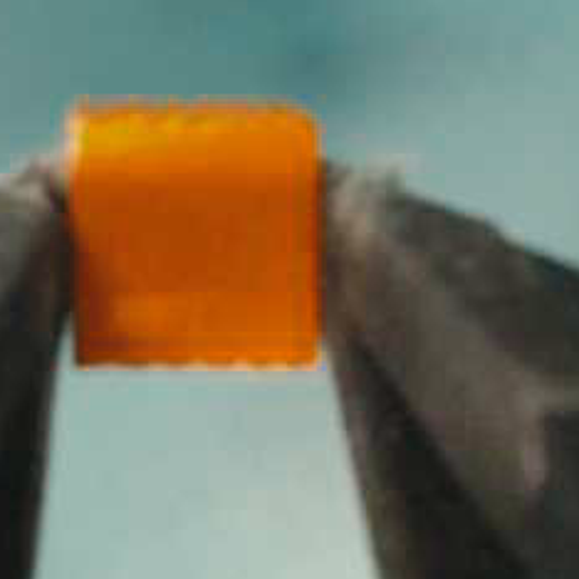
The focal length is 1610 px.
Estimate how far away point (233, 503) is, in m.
0.220
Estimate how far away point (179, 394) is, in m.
0.218
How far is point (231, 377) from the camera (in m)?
0.218
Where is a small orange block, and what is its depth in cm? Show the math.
Pixel: (191, 199)
Endpoints: (193, 105), (193, 362)
Apparent size = 362 − 105 = 257 px
Actual size ≈ 2.2 cm
Distance from the camera = focal length × actual size / apparent size = 1610 × 2.2 / 257 = 13.8 cm
